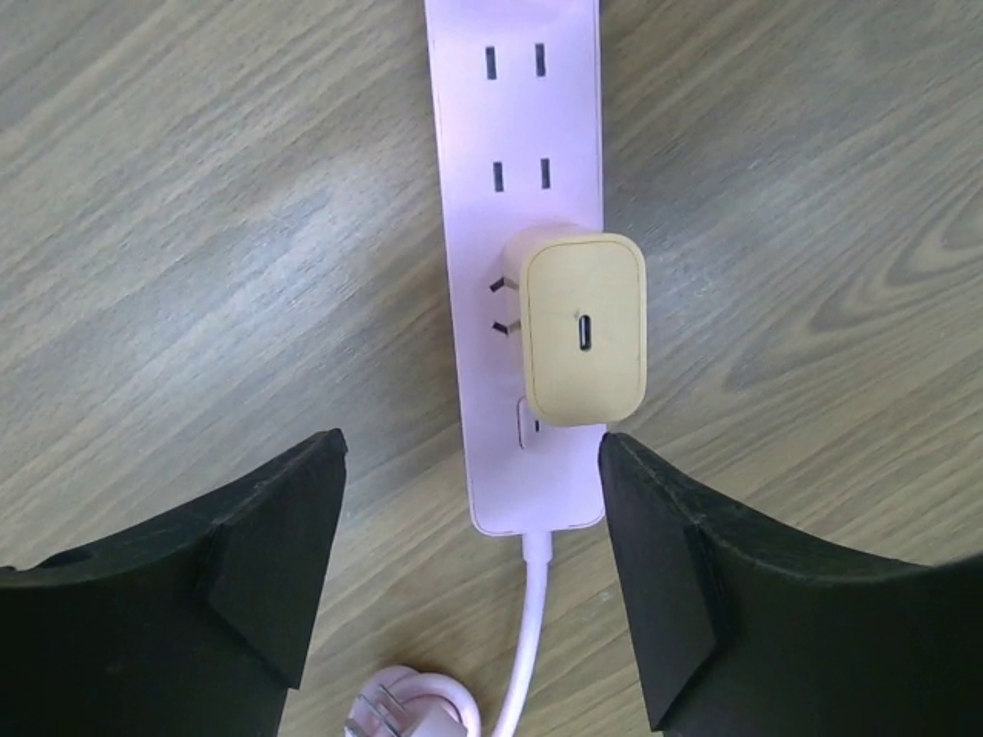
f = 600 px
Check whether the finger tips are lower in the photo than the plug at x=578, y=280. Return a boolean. True.
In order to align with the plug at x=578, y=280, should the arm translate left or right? Right.
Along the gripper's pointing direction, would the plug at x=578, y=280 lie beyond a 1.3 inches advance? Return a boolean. False
